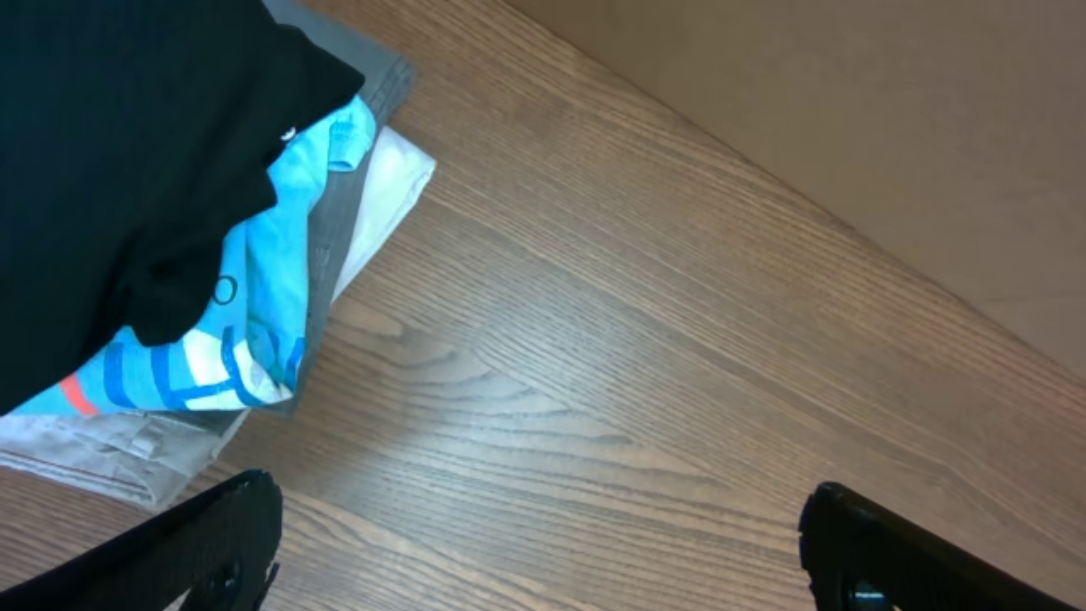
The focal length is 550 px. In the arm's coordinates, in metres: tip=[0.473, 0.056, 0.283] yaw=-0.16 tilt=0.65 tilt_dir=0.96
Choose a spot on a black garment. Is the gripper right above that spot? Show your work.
Black garment: at (160, 87)
Where the gripper would land: (406, 406)
Error right in the image: about -0.114 m
Error up in the image: about 0.137 m
Image right, in the arm's axes = (cos(yaw), sin(yaw)) = (cos(-0.16), sin(-0.16)) = (0.987, -0.159)
Image up, in the arm's axes = (-sin(yaw), cos(yaw)) = (0.159, 0.987)
Move = error right * image right + error up * image up = -0.114 * (0.987, -0.159) + 0.137 * (0.159, 0.987) = (-0.091, 0.153) m
Target = tip + move = (0.473, 0.056) + (-0.091, 0.153) = (0.382, 0.209) m
Length of the move = sqrt((-0.091)^2 + 0.153^2) = 0.178 m
Lined up (within 0.02 m)? 0.178 >= 0.02, so no
